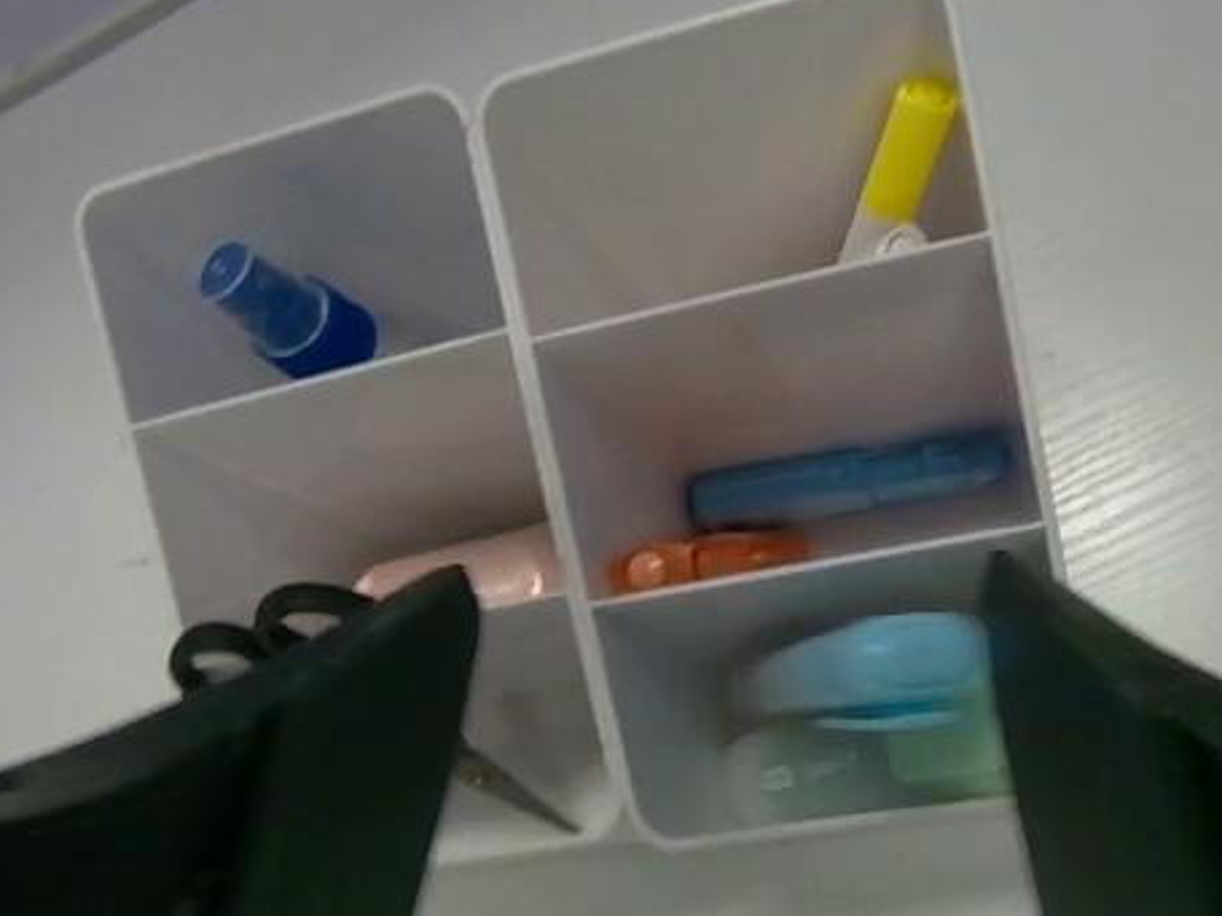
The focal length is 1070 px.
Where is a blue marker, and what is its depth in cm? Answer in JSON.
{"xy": [847, 482], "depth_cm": 28.5}
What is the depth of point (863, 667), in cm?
20.0
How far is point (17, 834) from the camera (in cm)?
6.0
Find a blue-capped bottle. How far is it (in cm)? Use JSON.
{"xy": [304, 323], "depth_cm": 23.2}
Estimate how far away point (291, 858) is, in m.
0.092
